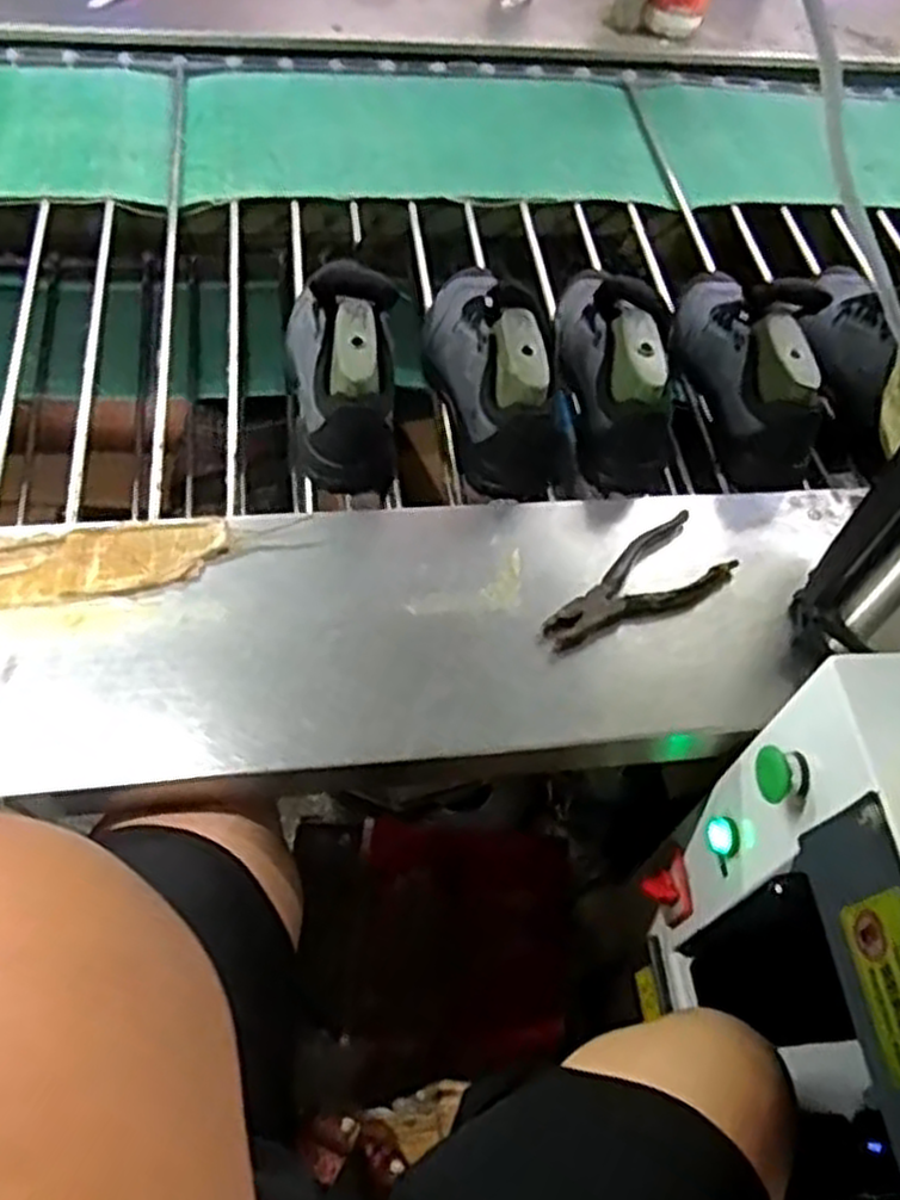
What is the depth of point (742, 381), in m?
0.89
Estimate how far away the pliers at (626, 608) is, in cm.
78.4
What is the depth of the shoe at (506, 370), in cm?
92.0
